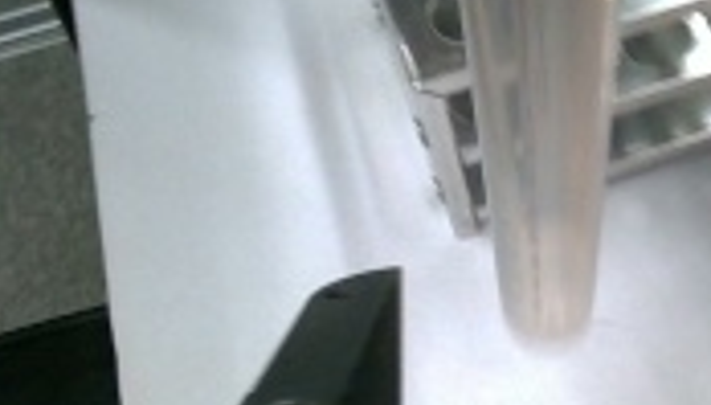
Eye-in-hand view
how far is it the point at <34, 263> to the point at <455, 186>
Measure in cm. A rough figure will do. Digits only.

98

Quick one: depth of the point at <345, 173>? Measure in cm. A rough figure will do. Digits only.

28

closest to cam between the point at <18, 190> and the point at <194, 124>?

point at <194, 124>

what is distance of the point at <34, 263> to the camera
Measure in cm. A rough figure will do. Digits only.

113

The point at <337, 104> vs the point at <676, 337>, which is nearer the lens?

point at <676, 337>

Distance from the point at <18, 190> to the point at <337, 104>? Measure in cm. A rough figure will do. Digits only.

99

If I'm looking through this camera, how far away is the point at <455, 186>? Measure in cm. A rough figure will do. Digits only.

24

